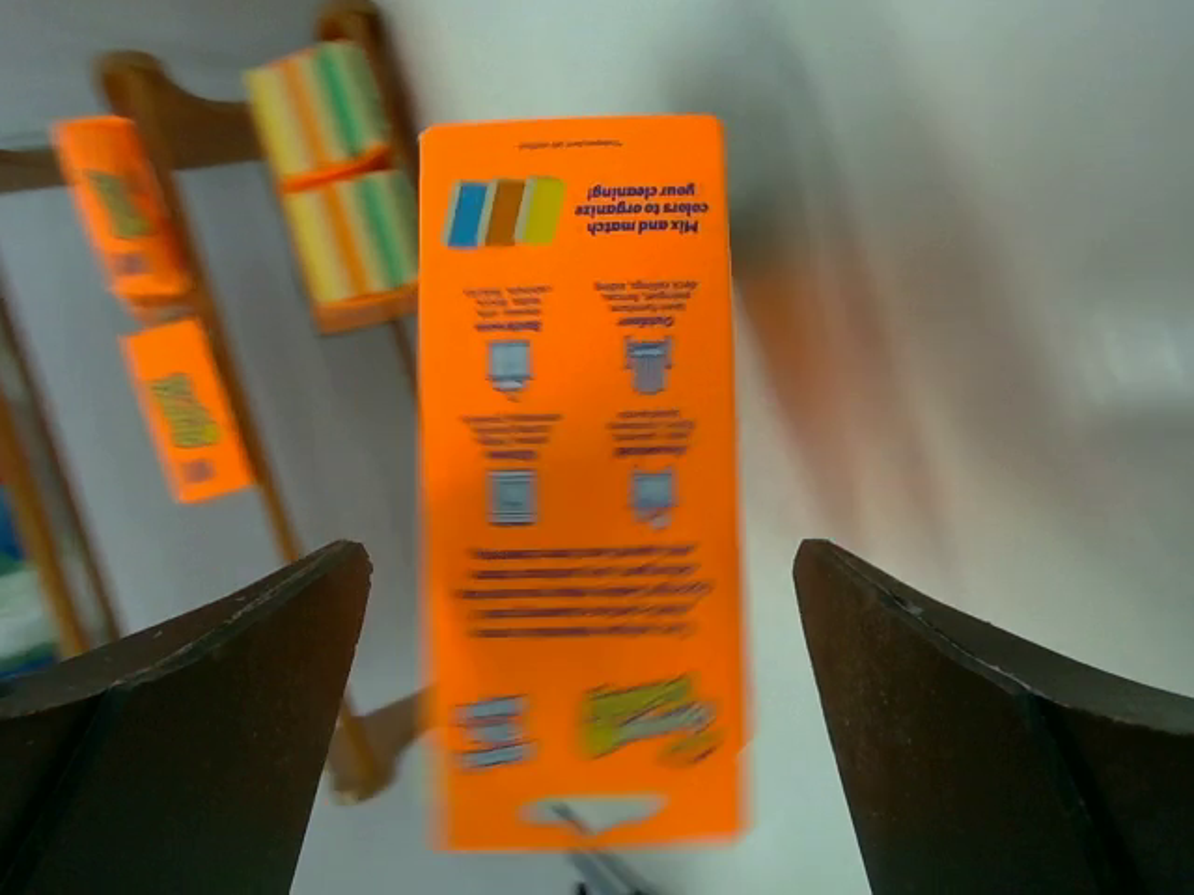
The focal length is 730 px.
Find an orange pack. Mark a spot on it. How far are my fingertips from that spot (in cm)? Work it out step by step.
Where the fingertips would meet: at (578, 553), depth ≈ 14.9 cm
Orange pack: at (579, 334), depth ≈ 14.1 cm
Ahead = object depth − fingertip depth = 14.1 − 14.9 = -0.8 cm
Right of the fingertips ≈ 0.0 cm
Down from the fingertips ≈ -4.3 cm
Straight-line distance = √(ahead² + right² + down²) = √((-0.8)² + 0.0² + (-4.3)²) = 4.4 cm
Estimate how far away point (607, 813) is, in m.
0.136
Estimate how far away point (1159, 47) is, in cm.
10.6
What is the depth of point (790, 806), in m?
0.272
